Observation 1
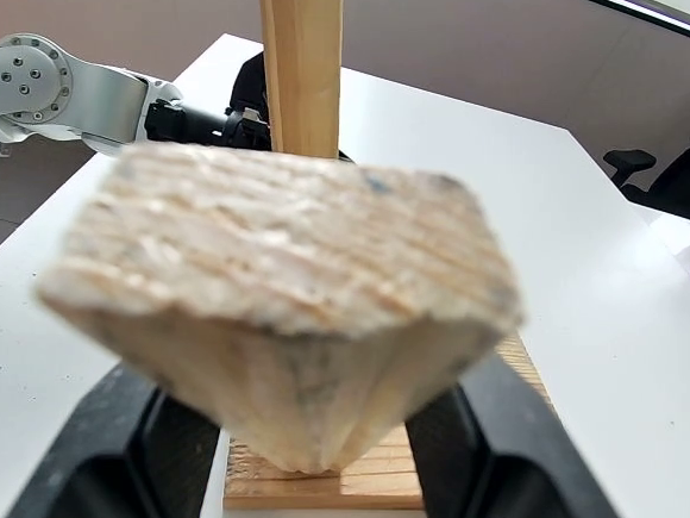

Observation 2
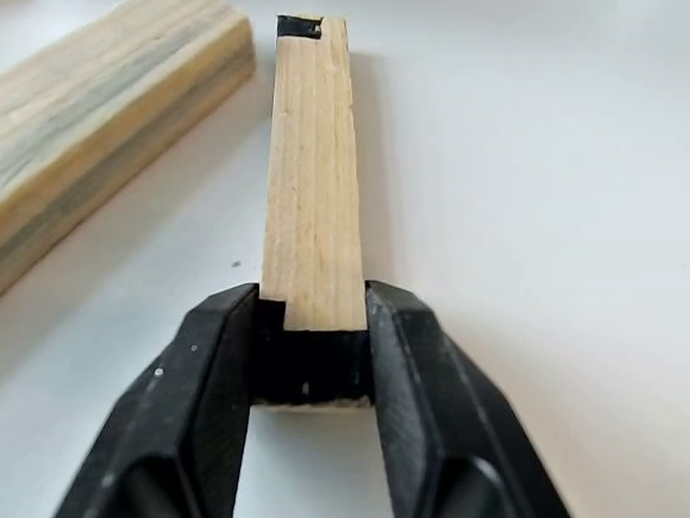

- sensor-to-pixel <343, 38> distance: 14.9 cm
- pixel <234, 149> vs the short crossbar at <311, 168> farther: pixel <234, 149>
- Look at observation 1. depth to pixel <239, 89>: 24.8 cm
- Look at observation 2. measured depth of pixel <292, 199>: 10.8 cm
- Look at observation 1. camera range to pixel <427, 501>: 7.8 cm
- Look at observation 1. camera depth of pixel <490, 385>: 6.5 cm
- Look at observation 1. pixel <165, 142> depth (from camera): 24.5 cm
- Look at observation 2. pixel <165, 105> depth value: 12.6 cm
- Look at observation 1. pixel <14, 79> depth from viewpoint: 22.8 cm
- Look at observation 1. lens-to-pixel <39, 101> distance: 23.4 cm
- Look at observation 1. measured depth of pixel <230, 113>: 25.3 cm
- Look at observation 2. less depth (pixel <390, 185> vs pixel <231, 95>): pixel <390, 185>
